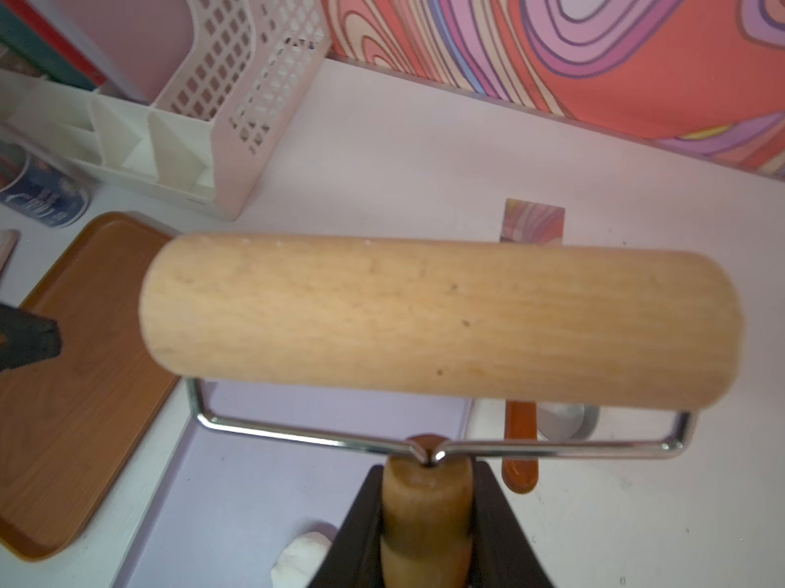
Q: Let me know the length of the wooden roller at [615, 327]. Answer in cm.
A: About 12.7 centimetres, I think.
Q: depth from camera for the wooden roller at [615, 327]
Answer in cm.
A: Its depth is about 6.6 centimetres.
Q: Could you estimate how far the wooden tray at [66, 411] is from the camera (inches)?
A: The camera is 13.6 inches from the wooden tray at [66, 411].
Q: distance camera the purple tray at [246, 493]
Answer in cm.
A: Roughly 31.7 centimetres from the viewpoint.
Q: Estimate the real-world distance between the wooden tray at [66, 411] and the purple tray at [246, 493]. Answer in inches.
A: Estimated: 8.5 inches.
